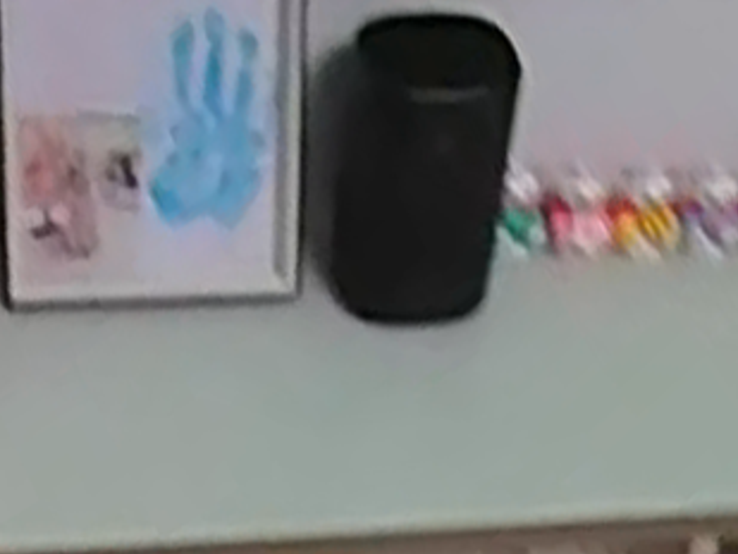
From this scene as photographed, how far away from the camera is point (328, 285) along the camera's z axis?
148.1 cm

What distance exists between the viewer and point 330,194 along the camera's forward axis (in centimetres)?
144.3

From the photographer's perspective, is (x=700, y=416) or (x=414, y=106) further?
(x=700, y=416)

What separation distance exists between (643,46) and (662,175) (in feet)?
0.373

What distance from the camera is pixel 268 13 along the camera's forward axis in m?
1.404

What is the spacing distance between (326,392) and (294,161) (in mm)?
194

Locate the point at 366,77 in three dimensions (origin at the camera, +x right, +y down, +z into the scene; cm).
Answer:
(-0.2, -14.6, 139.6)

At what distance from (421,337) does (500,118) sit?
205mm

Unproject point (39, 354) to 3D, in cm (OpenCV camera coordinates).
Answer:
(-25.5, 6.0, 145.4)

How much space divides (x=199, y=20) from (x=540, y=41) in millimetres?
265

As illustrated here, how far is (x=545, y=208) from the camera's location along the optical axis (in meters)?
1.522

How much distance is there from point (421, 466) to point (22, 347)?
33.4 cm

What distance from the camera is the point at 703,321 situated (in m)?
1.533

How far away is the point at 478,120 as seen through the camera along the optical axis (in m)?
1.400

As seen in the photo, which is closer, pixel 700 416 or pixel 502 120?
pixel 502 120

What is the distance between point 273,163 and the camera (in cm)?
144.8

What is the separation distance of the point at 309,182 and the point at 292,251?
57 mm

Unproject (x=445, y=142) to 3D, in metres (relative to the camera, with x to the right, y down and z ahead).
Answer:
(0.056, -0.100, 1.406)

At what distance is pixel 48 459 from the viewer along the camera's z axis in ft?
4.824

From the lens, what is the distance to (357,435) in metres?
1.520
